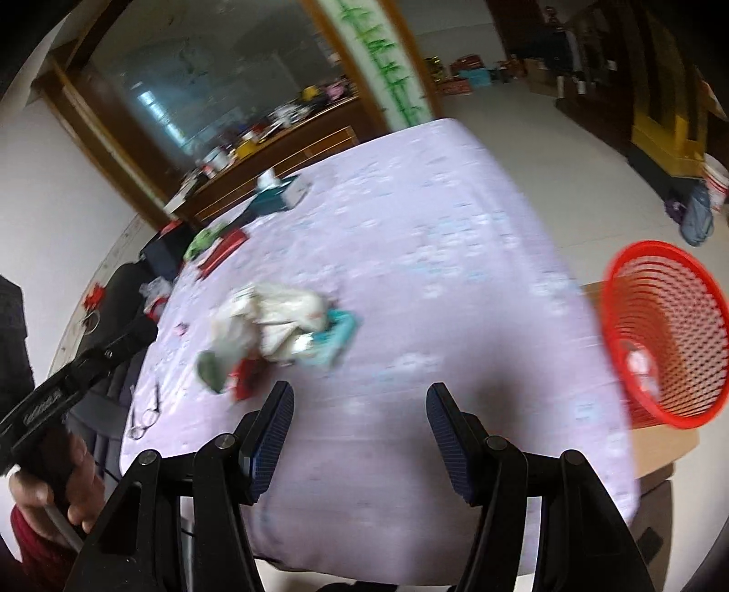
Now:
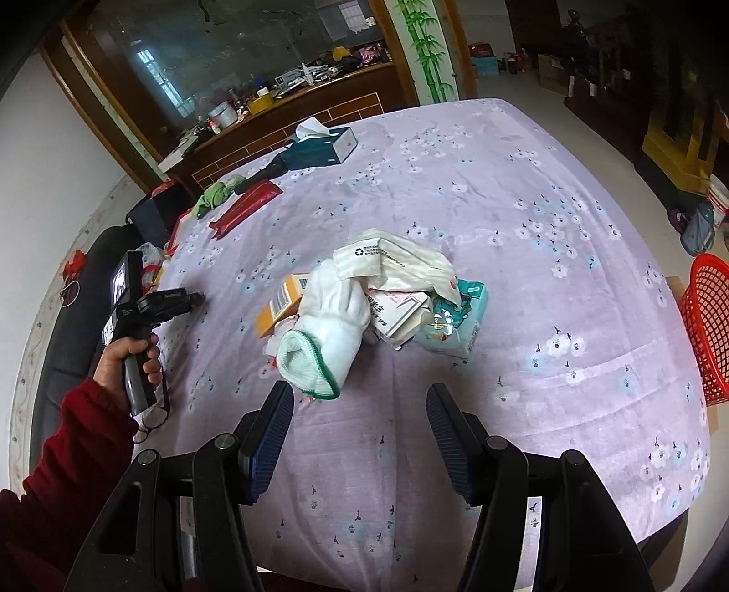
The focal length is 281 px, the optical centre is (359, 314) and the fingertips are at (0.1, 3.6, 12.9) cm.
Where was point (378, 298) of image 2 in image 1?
[264, 328]
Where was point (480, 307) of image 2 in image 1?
[344, 331]
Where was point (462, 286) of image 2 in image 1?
[332, 314]
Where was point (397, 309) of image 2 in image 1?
[275, 336]
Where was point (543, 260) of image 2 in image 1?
[417, 283]
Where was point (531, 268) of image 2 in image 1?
[404, 292]
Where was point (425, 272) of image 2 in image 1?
[291, 308]
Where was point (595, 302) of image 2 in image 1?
[459, 318]
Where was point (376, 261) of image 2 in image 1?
[250, 303]
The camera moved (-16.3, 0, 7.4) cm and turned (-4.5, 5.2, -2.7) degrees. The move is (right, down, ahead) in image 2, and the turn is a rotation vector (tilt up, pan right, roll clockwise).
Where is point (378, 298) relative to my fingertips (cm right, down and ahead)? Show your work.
Same point in image 1: (264, 328)
Lens distortion: small
With the camera's turn undone = (264, 328) rotated by (4.5, -5.2, 2.7) degrees = (235, 301)
Shift in x = 235 − 378 = -143 px
Pixels from centre = 235 − 359 = -124 px
Depth = (focal length × move right − pixels from centre × move ahead) / shift = (281 × (-16.3) − (-124) × 7.4) / (-143) = (-4580.3 − (-917.6)) / (-143) = -3662.7 / (-143) = 25.6 cm
Right of the camera = (x − centre x) × depth / focal length = (378 − 359) × 25.6 / 281 = 1.7 cm
Down from the camera = (y − centre y) × depth / focal length = (298 − 314) × 25.6 / 281 = -1.5 cm
From the fingertips = (right, down, depth) − fingertips = (1.7, -1.5, 25.6) − (0.1, 3.6, 12.9) = (1.6, -5.1, 12.7) cm
Would closing now pinch that exact spot? no
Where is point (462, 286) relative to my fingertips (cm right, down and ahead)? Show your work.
Same point in image 1: (332, 314)
Lens distortion: small
With the camera's turn undone = (332, 314) rotated by (4.5, -5.2, 2.7) degrees = (306, 290)
Shift in x = 306 − 462 = -156 px
Pixels from centre = 306 − 359 = -53 px
Depth = (focal length × move right − pixels from centre × move ahead) / shift = (281 × (-16.3) − (-53) × 7.4) / (-156) = (-4580.3 − (-392.2)) / (-156) = -4188.1 / (-156) = 26.8 cm
Right of the camera ≈ 10.5 cm
Down from the camera ≈ -2.9 cm
From the fingertips = (right, down, depth) − fingertips = (10.5, -2.9, 26.8) − (0.1, 3.6, 12.9) = (10.4, -6.5, 13.9) cm
Would closing now pinch that exact spot? no
